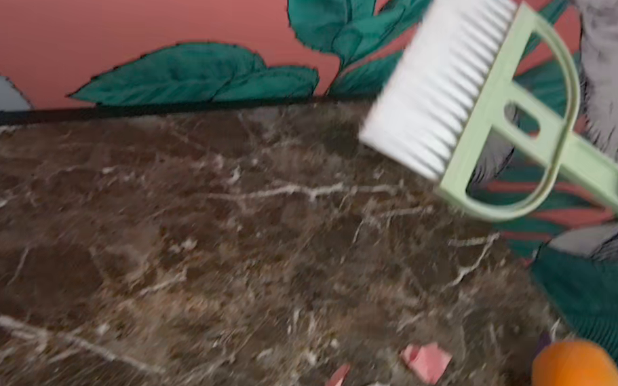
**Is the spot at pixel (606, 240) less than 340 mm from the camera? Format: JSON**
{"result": false}

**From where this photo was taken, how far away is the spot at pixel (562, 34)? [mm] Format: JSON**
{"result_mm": 637}

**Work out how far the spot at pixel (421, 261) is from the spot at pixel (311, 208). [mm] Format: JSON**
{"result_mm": 161}

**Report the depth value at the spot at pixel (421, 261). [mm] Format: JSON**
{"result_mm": 592}

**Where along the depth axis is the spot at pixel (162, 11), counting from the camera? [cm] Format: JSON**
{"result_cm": 55.4}

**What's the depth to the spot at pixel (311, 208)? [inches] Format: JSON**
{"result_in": 23.0}

